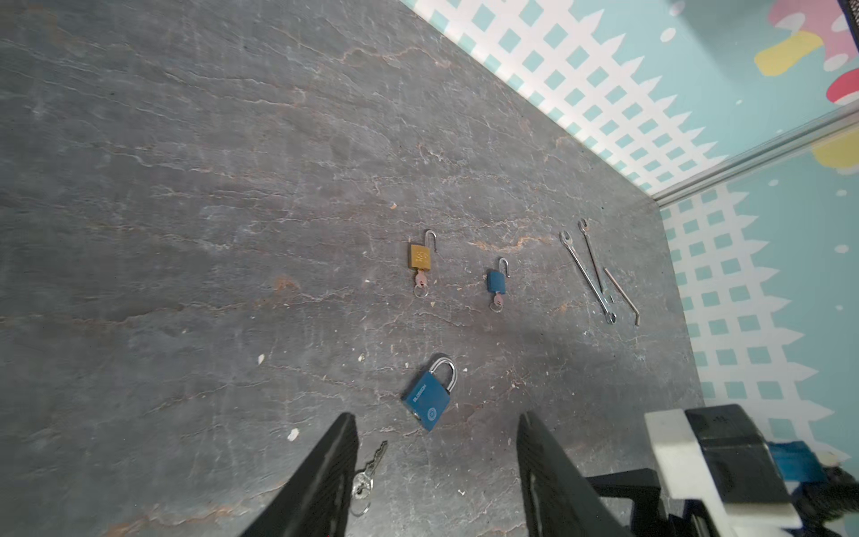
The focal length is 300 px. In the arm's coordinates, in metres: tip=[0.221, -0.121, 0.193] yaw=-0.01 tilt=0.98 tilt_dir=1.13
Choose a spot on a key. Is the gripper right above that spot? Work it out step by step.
Key: pixel (369, 469)
Going straight down, the gripper lands at: (309, 408)
Error right in the picture ≈ 0.053 m
Error up in the picture ≈ -0.045 m
Picture right, in the arm's axes = (cos(yaw), sin(yaw)) = (cos(-0.01), sin(-0.01)) = (1.000, -0.010)
Picture up, in the arm's axes = (-sin(yaw), cos(yaw)) = (0.010, 1.000)
Move = error right × picture right + error up × picture up = 0.053 × (1.000, -0.010) + (-0.045) × (0.010, 1.000) = (0.053, -0.046) m
New position = tip + move = (0.221, -0.121) + (0.053, -0.046) = (0.274, -0.167) m
Length of the move = √(0.053² + (-0.046)²) = 0.070 m
Lined up (within 0.02 m)? 0.070 ≥ 0.02, so no
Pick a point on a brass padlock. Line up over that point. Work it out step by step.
Brass padlock: pixel (419, 257)
Going straight down, the gripper lands at: (309, 408)
Error right in the picture ≈ 0.094 m
Error up in the picture ≈ 0.137 m
Picture right, in the arm's axes = (cos(yaw), sin(yaw)) = (cos(-0.01), sin(-0.01)) = (1.000, -0.010)
Picture up, in the arm's axes = (-sin(yaw), cos(yaw)) = (0.010, 1.000)
Move = error right × picture right + error up × picture up = 0.094 × (1.000, -0.010) + 0.137 × (0.010, 1.000) = (0.095, 0.136) m
New position = tip + move = (0.221, -0.121) + (0.095, 0.136) = (0.316, 0.015) m
Length of the move = √(0.095² + 0.136²) = 0.166 m
Already lined up (within 0.02 m)? 0.166 ≥ 0.02, so no
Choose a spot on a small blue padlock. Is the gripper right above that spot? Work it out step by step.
Small blue padlock: pixel (497, 282)
Going straight down, the gripper lands at: (309, 408)
Error right in the picture ≈ 0.206 m
Error up in the picture ≈ 0.129 m
Picture right, in the arm's axes = (cos(yaw), sin(yaw)) = (cos(-0.01), sin(-0.01)) = (1.000, -0.010)
Picture up, in the arm's axes = (-sin(yaw), cos(yaw)) = (0.010, 1.000)
Move = error right × picture right + error up × picture up = 0.206 × (1.000, -0.010) + 0.129 × (0.010, 1.000) = (0.207, 0.127) m
New position = tip + move = (0.221, -0.121) + (0.207, 0.127) = (0.428, 0.006) m
Length of the move = √(0.207² + 0.127²) = 0.243 m
Lined up (within 0.02 m)? 0.243 ≥ 0.02, so no
